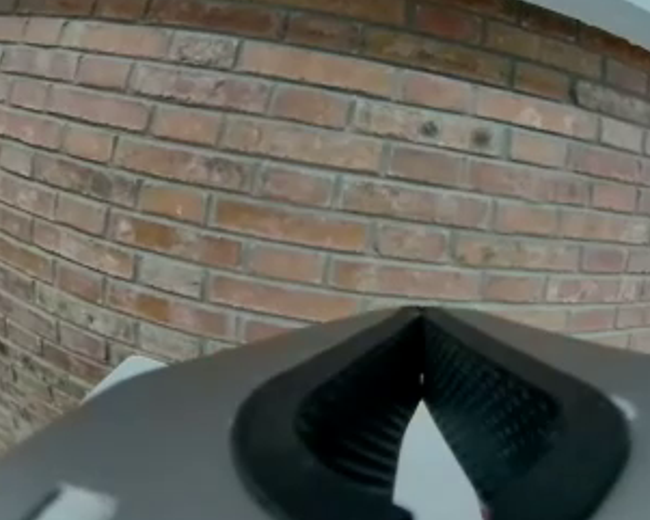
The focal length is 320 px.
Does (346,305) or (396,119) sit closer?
(396,119)

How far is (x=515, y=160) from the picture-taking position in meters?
0.422

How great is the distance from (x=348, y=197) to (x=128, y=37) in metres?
0.439

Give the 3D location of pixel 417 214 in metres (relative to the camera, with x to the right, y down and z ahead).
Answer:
(0.133, -0.063, 0.462)

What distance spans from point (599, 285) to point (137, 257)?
0.782m

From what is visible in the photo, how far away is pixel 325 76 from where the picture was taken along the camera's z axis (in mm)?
417

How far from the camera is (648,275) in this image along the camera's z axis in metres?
0.456

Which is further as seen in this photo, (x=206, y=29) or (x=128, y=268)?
(x=128, y=268)

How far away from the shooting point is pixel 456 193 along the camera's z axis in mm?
448

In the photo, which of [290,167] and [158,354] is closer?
[290,167]

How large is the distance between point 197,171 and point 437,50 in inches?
15.72

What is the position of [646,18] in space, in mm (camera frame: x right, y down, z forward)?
(443, -316, 220)

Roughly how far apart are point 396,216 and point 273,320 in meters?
0.245

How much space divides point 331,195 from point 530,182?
311 millimetres

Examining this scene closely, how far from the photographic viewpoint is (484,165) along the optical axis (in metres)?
0.429

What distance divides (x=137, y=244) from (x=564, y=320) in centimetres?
72.0

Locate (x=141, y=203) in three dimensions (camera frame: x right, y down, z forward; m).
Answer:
(-0.286, -0.071, 0.502)

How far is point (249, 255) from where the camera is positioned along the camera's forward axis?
0.505m

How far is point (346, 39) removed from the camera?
0.397 m

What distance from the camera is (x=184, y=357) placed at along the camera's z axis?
0.568m

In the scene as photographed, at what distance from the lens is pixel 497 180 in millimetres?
434
